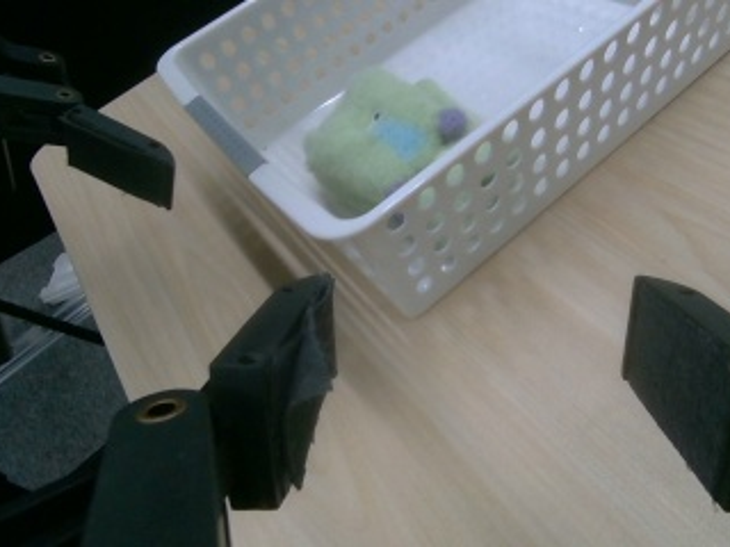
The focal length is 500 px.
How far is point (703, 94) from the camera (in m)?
0.276
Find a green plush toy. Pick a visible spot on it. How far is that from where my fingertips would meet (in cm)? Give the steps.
Where the fingertips would meet: pixel (474, 302), depth: about 11.2 cm
Green plush toy: pixel (398, 119), depth: about 25.0 cm
Ahead = object depth - fingertip depth = 25.0 - 11.2 = 13.8 cm
Right of the fingertips: about -2.7 cm
Down from the fingertips: about -8.4 cm
Distance = sqrt(ahead^2 + right^2 + down^2) = sqrt(13.8^2 + (-2.7)^2 + (-8.4)^2) = 16.4 cm
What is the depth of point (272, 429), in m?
0.068
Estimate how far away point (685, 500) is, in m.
0.174
